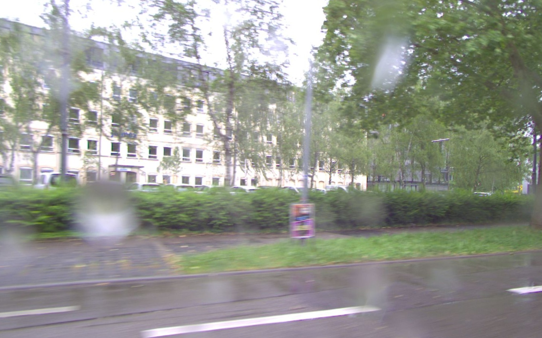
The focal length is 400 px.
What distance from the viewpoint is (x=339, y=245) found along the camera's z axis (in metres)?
10.3

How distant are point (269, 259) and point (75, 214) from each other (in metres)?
6.45

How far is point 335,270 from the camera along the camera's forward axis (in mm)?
9198

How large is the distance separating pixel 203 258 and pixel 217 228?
5.13m

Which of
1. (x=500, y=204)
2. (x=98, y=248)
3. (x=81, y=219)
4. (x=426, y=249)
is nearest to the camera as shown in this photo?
(x=98, y=248)

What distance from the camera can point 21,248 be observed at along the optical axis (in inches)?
400

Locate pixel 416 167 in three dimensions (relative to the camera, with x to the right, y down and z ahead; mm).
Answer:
(17141, -146, 46505)

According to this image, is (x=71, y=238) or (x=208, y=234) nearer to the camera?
(x=71, y=238)

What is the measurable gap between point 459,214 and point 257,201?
1315 cm

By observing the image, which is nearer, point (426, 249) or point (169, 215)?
point (426, 249)

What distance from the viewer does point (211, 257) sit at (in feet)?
28.7

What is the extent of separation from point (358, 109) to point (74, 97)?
14.9 metres

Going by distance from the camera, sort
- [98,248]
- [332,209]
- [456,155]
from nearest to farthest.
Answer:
[98,248] < [332,209] < [456,155]

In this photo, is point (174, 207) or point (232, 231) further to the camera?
point (232, 231)

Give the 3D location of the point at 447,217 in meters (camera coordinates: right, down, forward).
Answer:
(9.51, 2.49, 21.08)

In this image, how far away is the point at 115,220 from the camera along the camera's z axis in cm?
1227

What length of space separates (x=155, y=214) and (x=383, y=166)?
1334 inches

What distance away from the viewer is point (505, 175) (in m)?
49.8

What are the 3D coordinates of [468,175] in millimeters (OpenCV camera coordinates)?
(27405, 891, 54629)

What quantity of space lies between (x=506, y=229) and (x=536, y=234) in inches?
44.1

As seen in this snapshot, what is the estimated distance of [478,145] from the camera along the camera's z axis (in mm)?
50075

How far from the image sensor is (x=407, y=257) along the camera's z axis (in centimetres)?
997

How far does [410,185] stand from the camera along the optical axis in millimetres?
20520
